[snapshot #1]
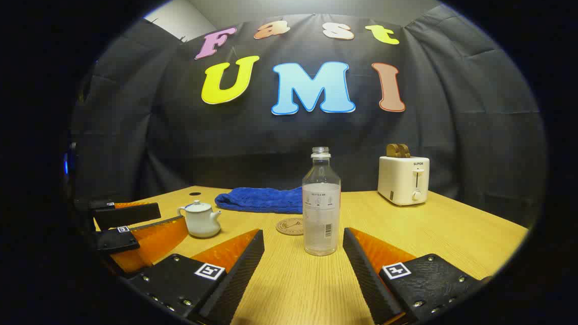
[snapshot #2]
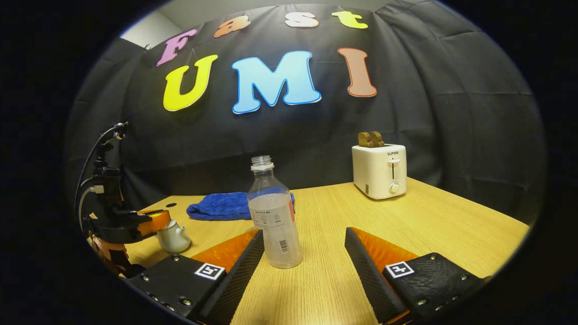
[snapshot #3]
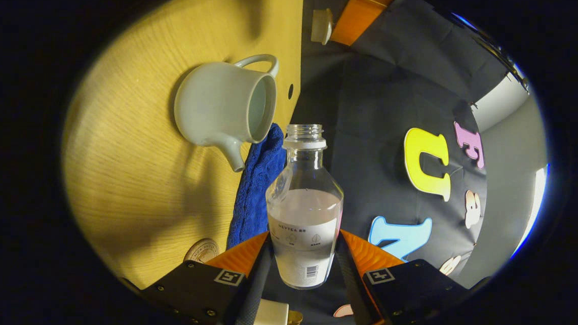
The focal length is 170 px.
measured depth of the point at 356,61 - 77 centimetres
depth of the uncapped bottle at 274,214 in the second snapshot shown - 18 centimetres
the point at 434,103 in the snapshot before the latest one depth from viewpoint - 47 centimetres
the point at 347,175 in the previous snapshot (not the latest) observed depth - 64 centimetres
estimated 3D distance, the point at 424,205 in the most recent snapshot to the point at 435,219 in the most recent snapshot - 12 centimetres
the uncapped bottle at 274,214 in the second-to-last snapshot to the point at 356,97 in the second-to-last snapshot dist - 63 centimetres
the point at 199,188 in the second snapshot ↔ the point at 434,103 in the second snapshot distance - 125 centimetres
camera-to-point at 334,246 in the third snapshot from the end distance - 22 centimetres
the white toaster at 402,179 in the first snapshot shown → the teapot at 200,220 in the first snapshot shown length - 52 centimetres
